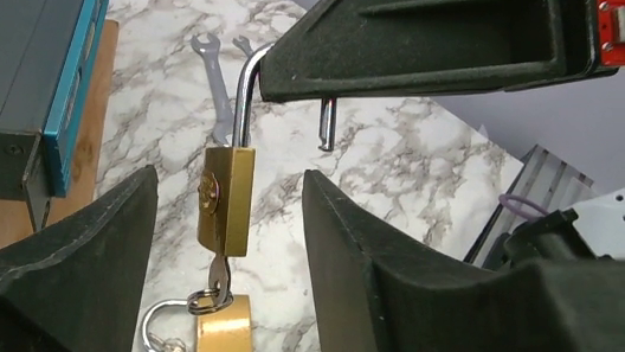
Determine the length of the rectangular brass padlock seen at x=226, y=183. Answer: Around 3.0 cm
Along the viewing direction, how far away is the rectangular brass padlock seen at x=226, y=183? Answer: Around 13.3 cm
